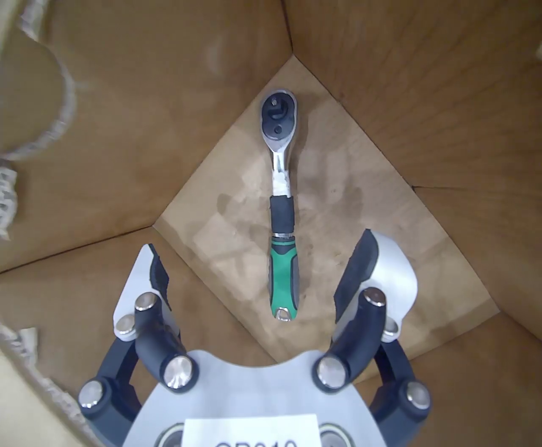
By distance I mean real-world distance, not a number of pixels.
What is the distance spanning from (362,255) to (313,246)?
11.2cm

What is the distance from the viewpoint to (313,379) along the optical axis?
62 millimetres

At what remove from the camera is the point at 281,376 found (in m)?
0.062

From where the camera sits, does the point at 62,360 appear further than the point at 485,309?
No

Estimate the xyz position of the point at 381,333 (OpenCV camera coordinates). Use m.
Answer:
(0.040, 0.037, 0.068)

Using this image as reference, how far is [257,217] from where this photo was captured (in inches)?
8.41

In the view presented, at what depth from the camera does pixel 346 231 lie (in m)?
0.195

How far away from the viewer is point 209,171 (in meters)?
0.214

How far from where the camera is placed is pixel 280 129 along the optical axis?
0.166 metres

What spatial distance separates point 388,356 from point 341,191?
0.141 m

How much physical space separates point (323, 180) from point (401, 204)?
0.073m

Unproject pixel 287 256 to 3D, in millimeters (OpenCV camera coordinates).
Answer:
(20, 31, 188)

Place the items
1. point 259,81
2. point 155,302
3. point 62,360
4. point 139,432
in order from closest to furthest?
point 139,432 < point 155,302 < point 62,360 < point 259,81

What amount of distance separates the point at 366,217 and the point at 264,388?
0.168 m

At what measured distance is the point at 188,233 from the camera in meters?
0.236

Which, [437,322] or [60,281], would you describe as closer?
[60,281]

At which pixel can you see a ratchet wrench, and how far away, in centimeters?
[281,212], 18.2 centimeters

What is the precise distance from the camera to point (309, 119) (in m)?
0.183
